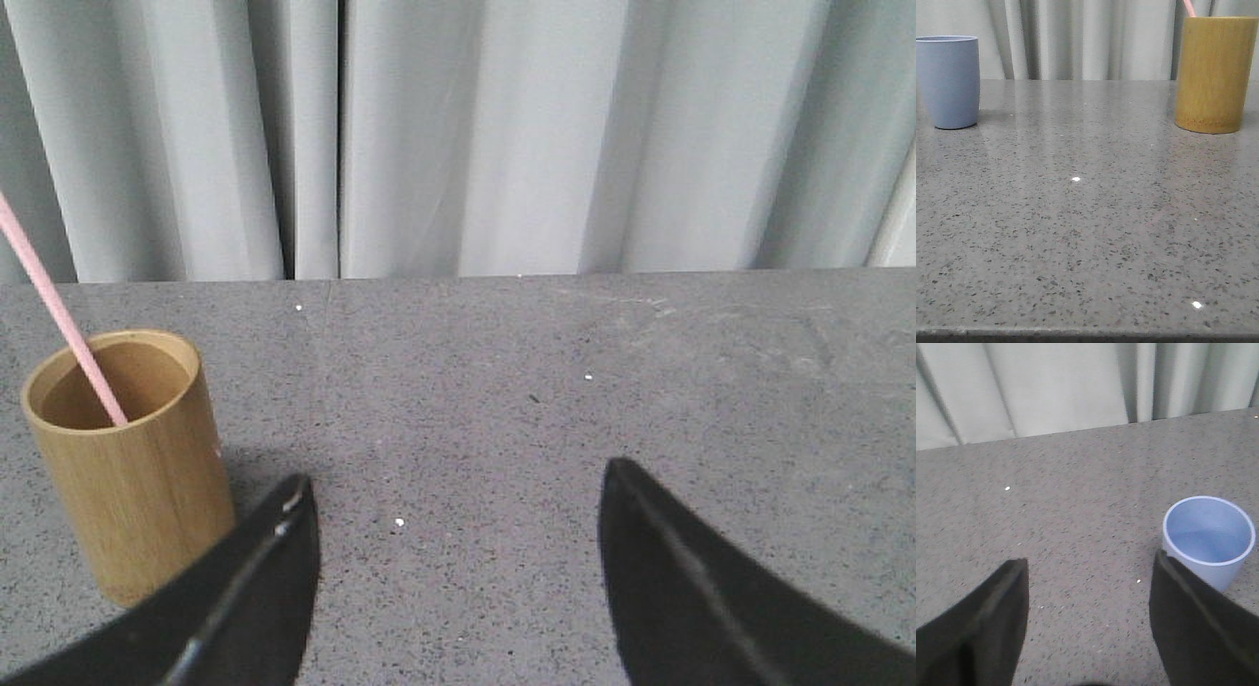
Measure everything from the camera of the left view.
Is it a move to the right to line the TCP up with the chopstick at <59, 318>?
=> no
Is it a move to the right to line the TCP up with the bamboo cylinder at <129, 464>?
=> no
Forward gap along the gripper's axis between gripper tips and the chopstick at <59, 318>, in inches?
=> 9.0 inches
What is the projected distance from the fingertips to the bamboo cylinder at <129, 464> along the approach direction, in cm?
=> 17.7 centimeters
